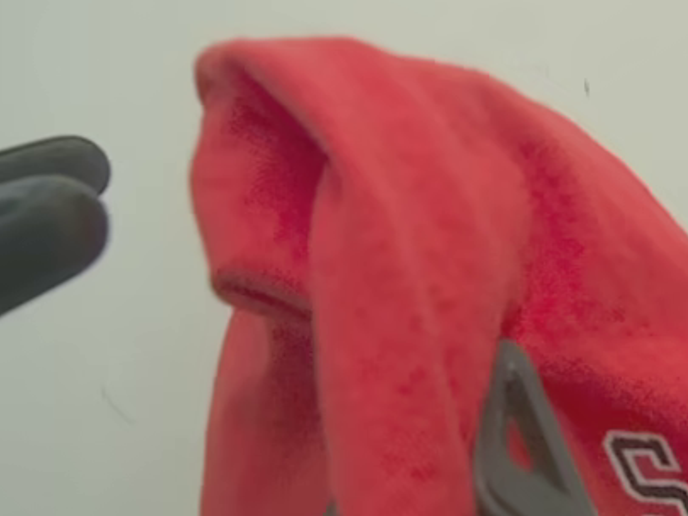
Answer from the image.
The range from the camera to the spot at (140, 33) is 24.6 inches.
Taking depth into account, the spot at (153, 426) and the spot at (384, 433) are 25.3 inches apart.
Taking depth into account, the spot at (150, 401) and the spot at (160, 428) are 0.9 inches apart.
The vector from the spot at (140, 33) to the spot at (593, 279) has a length of 22.2 inches.
Between the spot at (663, 78) and the spot at (593, 279), the one closer to the camera is the spot at (593, 279).
In this image, the depth of the spot at (153, 426) is roughly 27.2 inches.
Looking at the spot at (160, 428) and the spot at (384, 433), what sits nearer the lens is the spot at (384, 433).
